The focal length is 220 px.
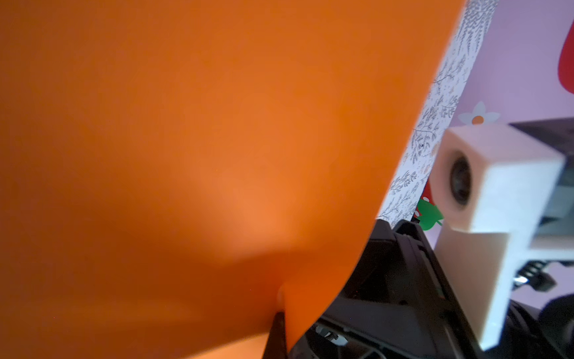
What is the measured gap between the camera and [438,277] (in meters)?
0.121

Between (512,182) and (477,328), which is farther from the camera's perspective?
(477,328)

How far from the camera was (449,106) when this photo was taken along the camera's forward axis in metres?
0.392

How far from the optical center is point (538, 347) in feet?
0.382

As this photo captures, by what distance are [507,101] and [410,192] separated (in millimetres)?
215

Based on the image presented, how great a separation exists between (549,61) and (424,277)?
1.548ft

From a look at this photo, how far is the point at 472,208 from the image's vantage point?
0.075 metres

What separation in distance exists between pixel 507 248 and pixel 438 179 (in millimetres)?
33

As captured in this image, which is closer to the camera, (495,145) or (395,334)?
(495,145)

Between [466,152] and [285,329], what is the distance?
8.8cm

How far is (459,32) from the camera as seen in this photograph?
1.009 feet

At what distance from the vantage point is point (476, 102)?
438 millimetres

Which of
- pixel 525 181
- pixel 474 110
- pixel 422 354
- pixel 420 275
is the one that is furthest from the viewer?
pixel 474 110

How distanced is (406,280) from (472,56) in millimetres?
419

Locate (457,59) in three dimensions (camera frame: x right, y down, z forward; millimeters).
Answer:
(250, -163, 339)

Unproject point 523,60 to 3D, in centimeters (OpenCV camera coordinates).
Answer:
(39.2, -18.2, 38.3)

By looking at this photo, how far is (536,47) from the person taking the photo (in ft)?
1.214

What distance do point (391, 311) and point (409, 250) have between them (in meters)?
0.042

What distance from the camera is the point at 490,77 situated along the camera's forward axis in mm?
416

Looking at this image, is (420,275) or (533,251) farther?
(420,275)

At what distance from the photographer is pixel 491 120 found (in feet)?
1.404

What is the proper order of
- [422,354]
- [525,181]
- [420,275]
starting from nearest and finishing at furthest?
1. [525,181]
2. [422,354]
3. [420,275]

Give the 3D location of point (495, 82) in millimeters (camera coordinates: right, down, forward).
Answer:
(375, -161, 412)
